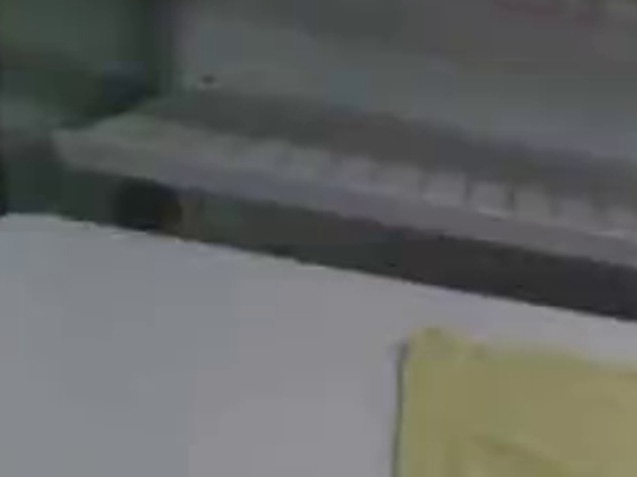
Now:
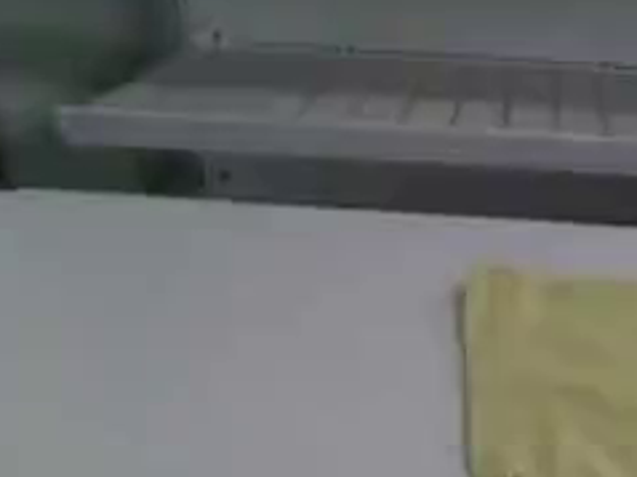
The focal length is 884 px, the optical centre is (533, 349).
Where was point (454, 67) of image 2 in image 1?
[424, 136]
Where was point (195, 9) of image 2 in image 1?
[191, 52]
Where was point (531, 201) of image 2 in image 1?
[481, 265]
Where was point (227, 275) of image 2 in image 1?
[212, 312]
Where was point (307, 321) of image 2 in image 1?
[277, 358]
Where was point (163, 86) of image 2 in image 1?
[154, 121]
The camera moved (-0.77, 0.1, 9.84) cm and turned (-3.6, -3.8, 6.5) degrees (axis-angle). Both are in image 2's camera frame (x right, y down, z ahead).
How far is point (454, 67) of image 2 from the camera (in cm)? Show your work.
Same point in image 1: (424, 136)
Lens distortion: small
Without the rotation = (424, 136) rotated by (3.6, 3.8, -6.5) degrees = (455, 89)
Parallax in y = 89 - 67 = 22 px
Pixels from centre = 89 - 349 = -260 px
Depth = (focal length · move down - pixels from centre · move ahead) / parallax = (884 · 0.1 - (-260) · 9.84) / 22 = (88.4 - (-2558.4)) / 22 = 2646.8 / 22 = 120.3 cm
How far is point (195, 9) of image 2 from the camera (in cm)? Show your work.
Same point in image 1: (191, 52)
Lens distortion: small
Without the rotation = (191, 52) rotated by (3.6, 3.8, -6.5) degrees = (216, 35)
Parallax in y = 35 - 9 = 26 px
Pixels from centre = 35 - 349 = -314 px
Depth = (focal length · move down - pixels from centre · move ahead) / parallax = (884 · 0.1 - (-314) · 9.84) / 26 = (88.4 - (-3089.76)) / 26 = 3178.16 / 26 = 122.2 cm
